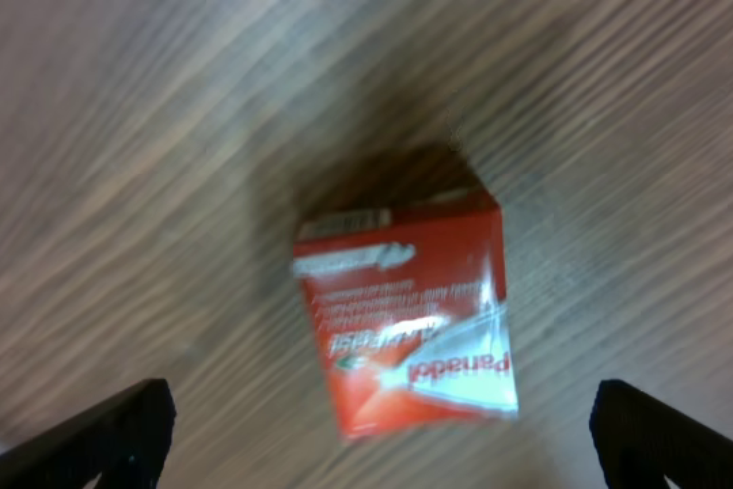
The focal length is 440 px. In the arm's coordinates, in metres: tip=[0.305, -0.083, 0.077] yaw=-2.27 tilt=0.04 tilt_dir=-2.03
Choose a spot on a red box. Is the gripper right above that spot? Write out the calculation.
Red box: at (399, 266)
Spot straight below the gripper: (371, 280)
Offset right in the picture ≈ 0.009 m
Offset up in the picture ≈ 0.005 m
Picture right, in the arm's axes = (cos(yaw), sin(yaw)) = (cos(-2.27), sin(-2.27)) = (-0.644, -0.765)
Picture up, in the arm's axes = (-sin(yaw), cos(yaw)) = (0.765, -0.644)
Move = offset right · picture right + offset up · picture up = 0.009 · (-0.644, -0.765) + 0.005 · (0.765, -0.644) = (-0.002, -0.010) m
Goal = tip + move = (0.305, -0.083) + (-0.002, -0.010) = (0.303, -0.093) m
Length of the move = √((-0.002)² + (-0.010)²) = 0.010 m
Lined up (within 0.02 m)? 0.010 < 0.02, so yes
